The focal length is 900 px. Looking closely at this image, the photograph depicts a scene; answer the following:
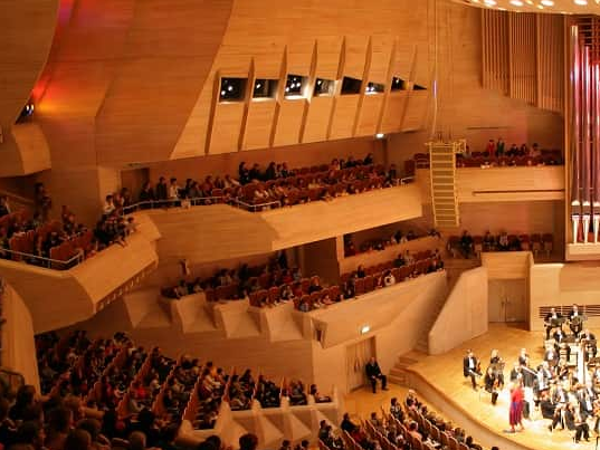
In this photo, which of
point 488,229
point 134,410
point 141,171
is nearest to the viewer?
point 134,410

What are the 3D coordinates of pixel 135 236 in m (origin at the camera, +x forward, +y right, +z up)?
(15.30, -2.71, -0.18)

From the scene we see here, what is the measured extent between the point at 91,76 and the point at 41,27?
5.47 ft

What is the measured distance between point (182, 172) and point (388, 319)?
5252 mm

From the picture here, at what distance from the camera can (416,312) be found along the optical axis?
19.5 metres

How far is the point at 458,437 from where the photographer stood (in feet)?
44.4

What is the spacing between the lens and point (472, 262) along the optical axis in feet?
70.2

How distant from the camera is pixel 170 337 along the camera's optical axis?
1643 cm

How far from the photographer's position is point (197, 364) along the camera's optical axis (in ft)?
50.9

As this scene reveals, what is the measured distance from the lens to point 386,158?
75.0ft

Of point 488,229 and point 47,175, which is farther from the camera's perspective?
point 488,229

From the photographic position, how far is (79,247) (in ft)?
44.9

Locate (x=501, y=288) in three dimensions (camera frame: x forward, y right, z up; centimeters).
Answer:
(2099, 477, -152)

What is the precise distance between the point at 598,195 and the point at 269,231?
7.74 m

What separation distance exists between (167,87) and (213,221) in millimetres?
2596

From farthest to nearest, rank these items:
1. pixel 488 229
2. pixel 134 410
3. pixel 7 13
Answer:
1. pixel 488 229
2. pixel 7 13
3. pixel 134 410

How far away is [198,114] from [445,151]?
5933mm

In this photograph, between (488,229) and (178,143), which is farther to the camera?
(488,229)

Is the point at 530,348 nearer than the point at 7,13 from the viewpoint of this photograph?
No

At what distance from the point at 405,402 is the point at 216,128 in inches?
243

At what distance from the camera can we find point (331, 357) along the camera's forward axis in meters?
17.3

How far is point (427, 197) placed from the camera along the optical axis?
20.9 meters

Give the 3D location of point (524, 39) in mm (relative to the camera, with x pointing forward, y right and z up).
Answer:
(20394, 5212, 4317)
